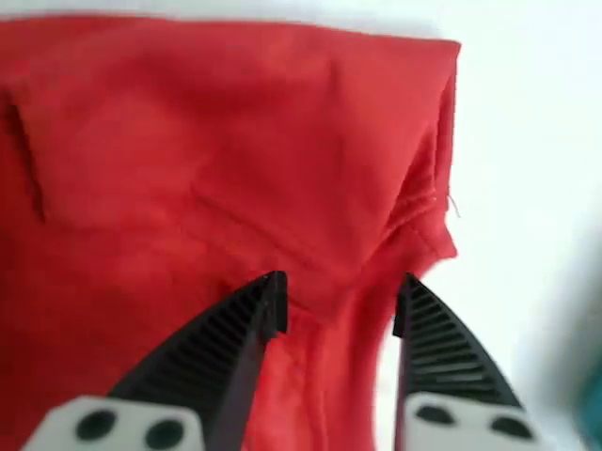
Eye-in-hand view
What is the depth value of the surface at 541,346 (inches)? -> about 6.7 in
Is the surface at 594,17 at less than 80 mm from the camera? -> nope
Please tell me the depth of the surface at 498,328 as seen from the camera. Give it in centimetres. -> about 16.9 cm
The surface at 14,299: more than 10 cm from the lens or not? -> yep
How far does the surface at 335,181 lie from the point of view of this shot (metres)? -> about 0.141 m
